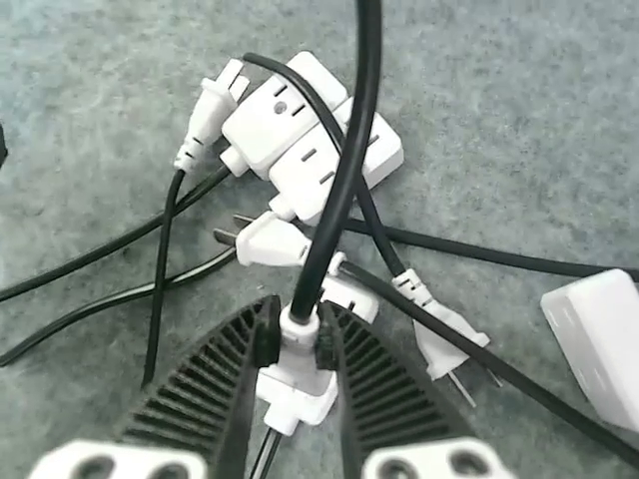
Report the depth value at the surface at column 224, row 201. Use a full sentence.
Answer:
The distance between the lens and the surface at column 224, row 201 is 8.2 in.
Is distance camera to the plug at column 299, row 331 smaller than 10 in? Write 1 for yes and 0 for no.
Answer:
1
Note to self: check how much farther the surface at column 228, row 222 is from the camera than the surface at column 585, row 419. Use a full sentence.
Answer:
The surface at column 228, row 222 sits deeper in the scene than the surface at column 585, row 419, by 1.8 in.
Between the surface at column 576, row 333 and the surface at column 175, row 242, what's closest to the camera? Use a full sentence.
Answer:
In this photo, of the surface at column 576, row 333 and the surface at column 175, row 242, the one closer to the camera is the surface at column 576, row 333.
